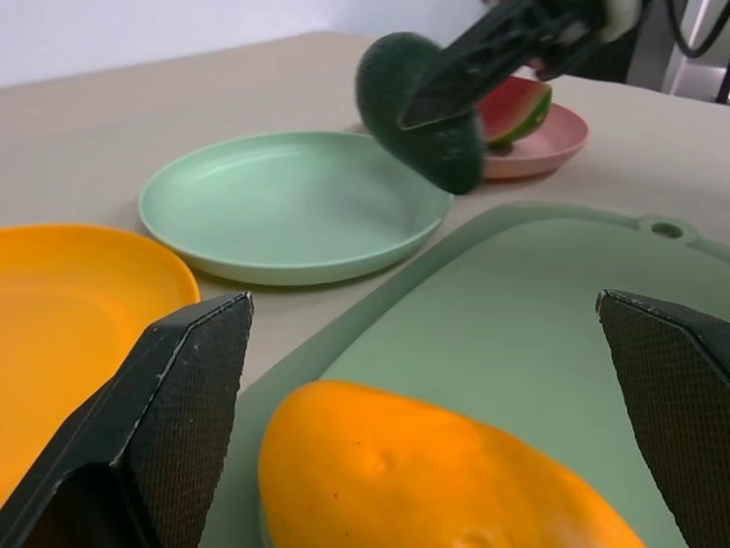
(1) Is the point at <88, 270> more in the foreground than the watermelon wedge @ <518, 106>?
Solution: Yes
